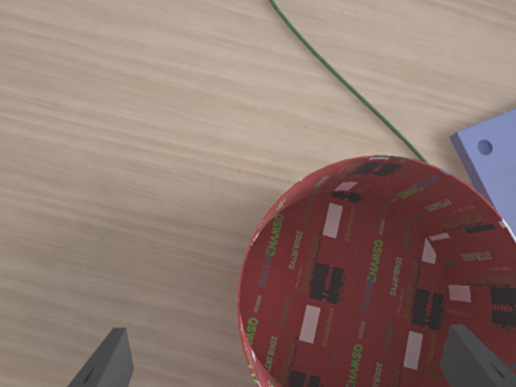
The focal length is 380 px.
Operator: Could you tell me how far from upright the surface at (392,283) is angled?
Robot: about 90°
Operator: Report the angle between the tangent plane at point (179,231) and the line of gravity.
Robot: about 90°
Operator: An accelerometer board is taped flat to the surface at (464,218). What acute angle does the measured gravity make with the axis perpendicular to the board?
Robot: about 90°
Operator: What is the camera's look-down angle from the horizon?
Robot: about 77°
